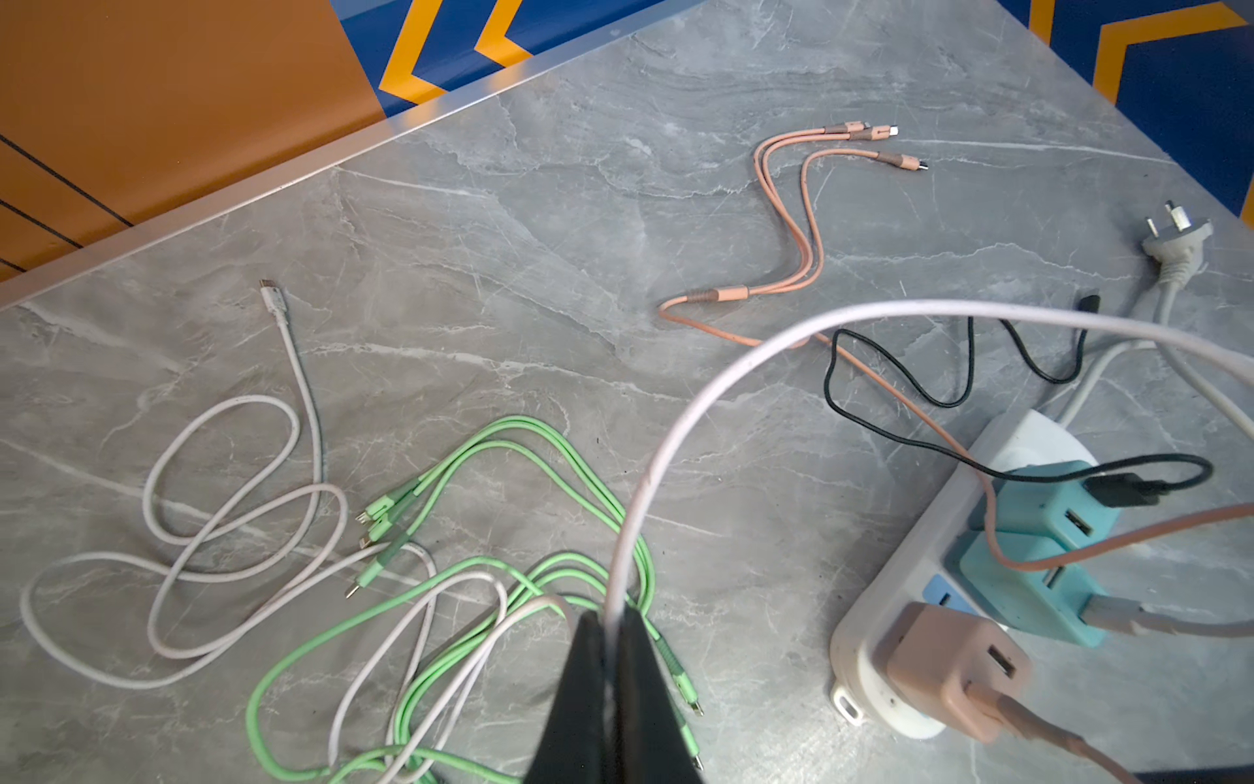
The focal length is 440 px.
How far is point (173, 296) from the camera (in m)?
0.29
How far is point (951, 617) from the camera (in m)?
0.20
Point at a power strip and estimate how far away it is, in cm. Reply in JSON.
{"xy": [1021, 439], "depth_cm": 25.5}
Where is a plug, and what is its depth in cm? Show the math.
Pixel: (951, 649)
Endpoints: (930, 716), (980, 616)
Span in pixels = √((980 - 930)² + (716 - 616)²) = 112 px
True span ≈ 4.5 cm
Depth = focal length · true span / span in pixels = 440 · 4.5 / 112 = 17.7 cm
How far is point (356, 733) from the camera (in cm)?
22.6
